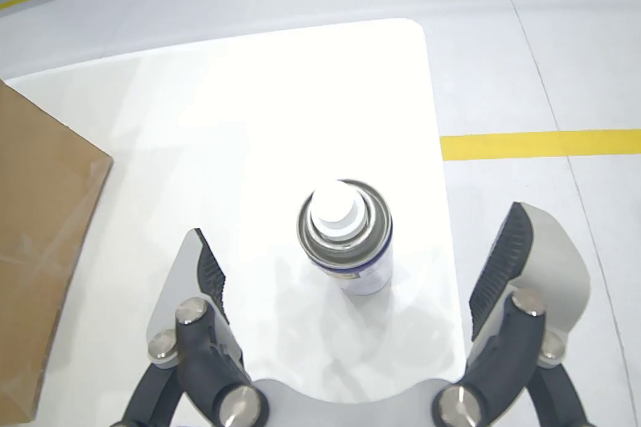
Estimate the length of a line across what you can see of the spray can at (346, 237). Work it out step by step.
True span ≈ 4.1 cm
Edge pixels: (298, 237), (392, 237)
Apparent span = 392 − 298 = 94 px
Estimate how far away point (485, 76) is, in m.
1.077
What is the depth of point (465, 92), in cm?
105.9
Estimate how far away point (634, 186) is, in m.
0.851
